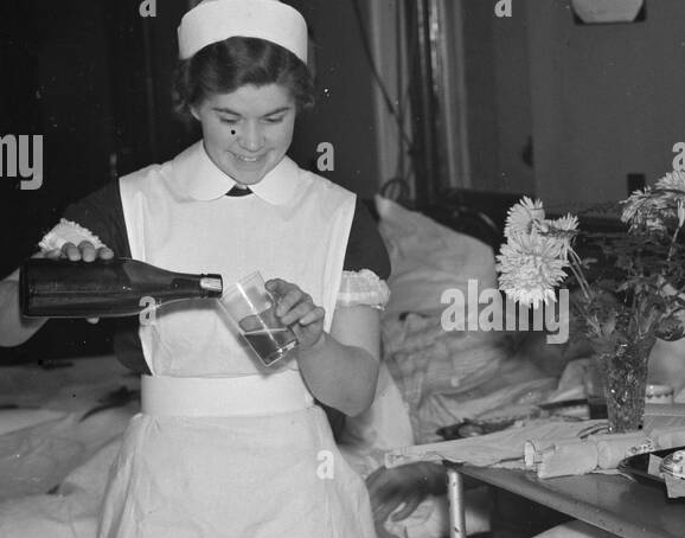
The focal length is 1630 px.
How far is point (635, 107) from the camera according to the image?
473 centimetres

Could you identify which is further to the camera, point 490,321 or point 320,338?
point 490,321

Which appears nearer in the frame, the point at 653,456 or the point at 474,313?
the point at 653,456

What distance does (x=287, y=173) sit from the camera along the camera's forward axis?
9.44 feet

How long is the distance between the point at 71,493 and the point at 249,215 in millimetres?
1514

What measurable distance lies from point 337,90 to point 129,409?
196 cm

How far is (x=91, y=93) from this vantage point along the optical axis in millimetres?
7171

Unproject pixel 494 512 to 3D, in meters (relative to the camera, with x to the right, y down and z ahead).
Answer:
(0.34, 0.54, 3.61)

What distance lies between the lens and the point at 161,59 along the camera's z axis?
23.9 ft

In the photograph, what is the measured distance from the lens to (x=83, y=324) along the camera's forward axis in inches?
254

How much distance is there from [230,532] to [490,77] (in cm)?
304

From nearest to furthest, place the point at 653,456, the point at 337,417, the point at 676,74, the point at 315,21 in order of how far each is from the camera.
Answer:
the point at 653,456 → the point at 337,417 → the point at 676,74 → the point at 315,21

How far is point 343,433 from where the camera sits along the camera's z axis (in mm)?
4288

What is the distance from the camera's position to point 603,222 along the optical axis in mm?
4777

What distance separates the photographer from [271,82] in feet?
8.98

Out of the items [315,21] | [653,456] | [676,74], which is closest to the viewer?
[653,456]

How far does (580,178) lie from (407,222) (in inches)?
22.7

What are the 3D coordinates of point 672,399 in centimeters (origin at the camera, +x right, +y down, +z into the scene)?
(73, 29, 358)

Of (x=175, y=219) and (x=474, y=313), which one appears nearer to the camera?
(x=175, y=219)

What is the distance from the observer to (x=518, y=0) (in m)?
5.24

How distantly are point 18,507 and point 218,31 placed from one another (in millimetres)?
1691

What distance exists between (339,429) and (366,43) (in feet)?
7.35

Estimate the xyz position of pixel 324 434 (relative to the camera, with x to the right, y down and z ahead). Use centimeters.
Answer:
(-3, 29, 292)
